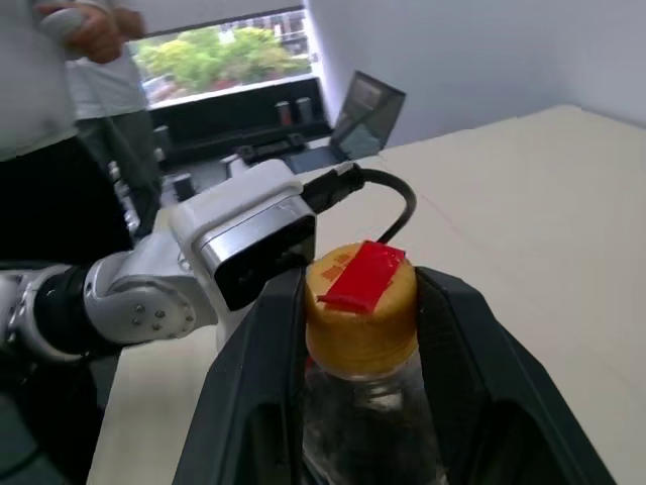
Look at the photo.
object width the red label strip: 0.011 m
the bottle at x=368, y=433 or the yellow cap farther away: The bottle
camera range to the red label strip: 0.090 m
